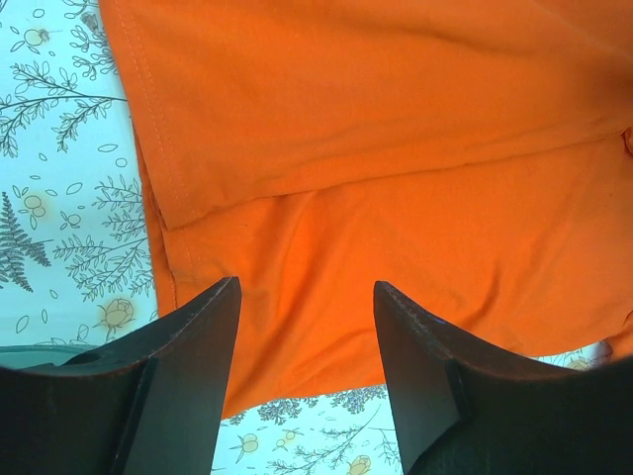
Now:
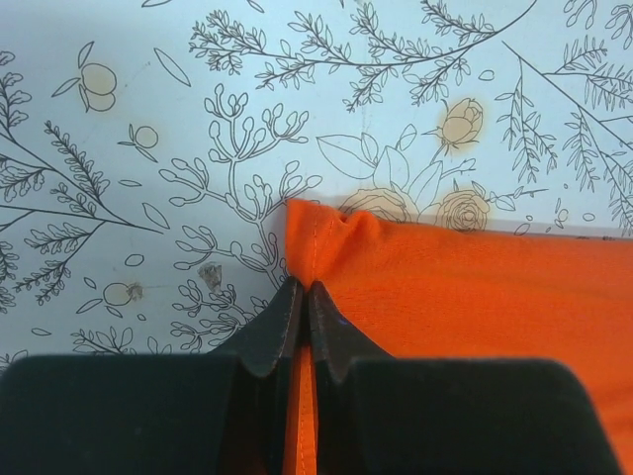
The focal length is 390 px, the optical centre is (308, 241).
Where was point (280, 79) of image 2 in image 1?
out of view
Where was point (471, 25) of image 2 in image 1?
out of view
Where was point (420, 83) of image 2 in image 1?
out of view
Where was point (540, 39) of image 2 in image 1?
out of view
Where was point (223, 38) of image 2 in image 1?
out of view
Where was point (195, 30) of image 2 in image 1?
out of view
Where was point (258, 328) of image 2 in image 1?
on the gripper
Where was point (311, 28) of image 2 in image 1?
out of view
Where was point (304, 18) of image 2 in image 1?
out of view
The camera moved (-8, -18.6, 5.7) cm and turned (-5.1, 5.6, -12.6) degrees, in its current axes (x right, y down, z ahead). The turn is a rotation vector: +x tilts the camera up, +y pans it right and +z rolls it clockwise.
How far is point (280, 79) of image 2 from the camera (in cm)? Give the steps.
Same point in image 1: out of view, so can't triangulate
Depth: about 12.8 cm
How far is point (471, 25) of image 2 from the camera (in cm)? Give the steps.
Same point in image 1: out of view, so can't triangulate
Depth: about 14.2 cm
